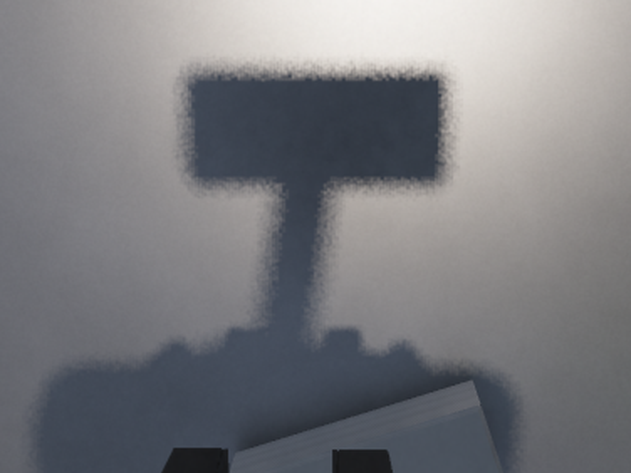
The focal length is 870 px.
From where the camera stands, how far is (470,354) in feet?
0.779

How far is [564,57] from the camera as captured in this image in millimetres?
219

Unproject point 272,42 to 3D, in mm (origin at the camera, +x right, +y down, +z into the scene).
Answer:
(-11, -49, 221)

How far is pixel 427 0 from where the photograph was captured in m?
0.217

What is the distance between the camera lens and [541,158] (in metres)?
0.225

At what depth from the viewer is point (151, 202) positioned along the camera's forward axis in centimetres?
23.2

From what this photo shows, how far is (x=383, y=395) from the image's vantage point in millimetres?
241

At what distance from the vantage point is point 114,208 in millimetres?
233

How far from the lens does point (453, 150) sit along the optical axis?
22.5 centimetres

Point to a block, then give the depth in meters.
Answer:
(422, 455), 0.224 meters
